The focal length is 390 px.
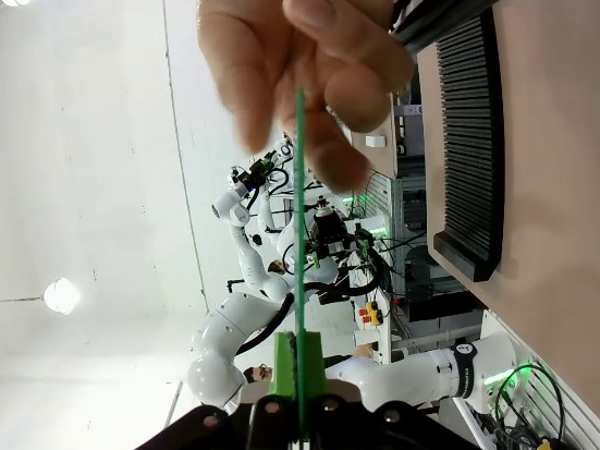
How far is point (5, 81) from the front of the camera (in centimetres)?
423.0

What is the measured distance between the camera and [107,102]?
15.541 ft

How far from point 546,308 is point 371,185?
1693 mm

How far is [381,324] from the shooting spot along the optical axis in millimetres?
2006

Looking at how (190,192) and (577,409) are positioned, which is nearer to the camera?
(577,409)

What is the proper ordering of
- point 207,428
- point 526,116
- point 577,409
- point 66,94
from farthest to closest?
point 66,94
point 577,409
point 526,116
point 207,428

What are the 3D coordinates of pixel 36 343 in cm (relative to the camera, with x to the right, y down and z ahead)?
(-377.2, 165.8, 453.3)

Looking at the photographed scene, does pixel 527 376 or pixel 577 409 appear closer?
pixel 577 409

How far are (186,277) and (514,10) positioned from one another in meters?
5.589

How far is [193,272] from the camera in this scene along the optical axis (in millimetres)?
5553

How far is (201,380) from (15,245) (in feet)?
18.721

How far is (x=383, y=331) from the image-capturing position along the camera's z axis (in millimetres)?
1995

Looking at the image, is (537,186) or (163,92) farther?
(163,92)

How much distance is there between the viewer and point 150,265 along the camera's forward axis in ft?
17.709

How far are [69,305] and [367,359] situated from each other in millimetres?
3358

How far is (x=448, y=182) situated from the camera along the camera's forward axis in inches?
27.82

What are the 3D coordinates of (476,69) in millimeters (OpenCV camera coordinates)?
(269, -239, 524)

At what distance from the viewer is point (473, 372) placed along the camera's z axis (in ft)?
2.419

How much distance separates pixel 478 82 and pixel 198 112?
4945 millimetres

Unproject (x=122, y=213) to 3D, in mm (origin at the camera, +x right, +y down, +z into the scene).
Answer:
(-2498, -191, 5144)

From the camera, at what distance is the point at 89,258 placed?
516.9 centimetres

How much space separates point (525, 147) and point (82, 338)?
572.8 centimetres

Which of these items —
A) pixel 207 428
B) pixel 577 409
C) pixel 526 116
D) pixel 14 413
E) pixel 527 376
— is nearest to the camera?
pixel 207 428
